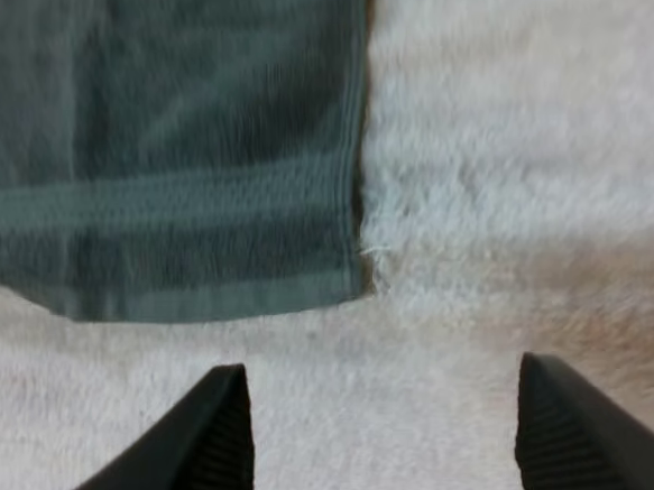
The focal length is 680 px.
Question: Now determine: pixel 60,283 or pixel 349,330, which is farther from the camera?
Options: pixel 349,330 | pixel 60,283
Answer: pixel 60,283

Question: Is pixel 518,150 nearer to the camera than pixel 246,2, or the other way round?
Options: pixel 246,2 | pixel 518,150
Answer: pixel 518,150

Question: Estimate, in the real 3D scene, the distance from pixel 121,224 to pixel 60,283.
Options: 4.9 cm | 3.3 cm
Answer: 4.9 cm

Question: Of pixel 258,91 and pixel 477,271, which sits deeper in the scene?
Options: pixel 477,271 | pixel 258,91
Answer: pixel 258,91

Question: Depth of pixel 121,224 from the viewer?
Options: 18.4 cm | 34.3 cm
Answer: 34.3 cm

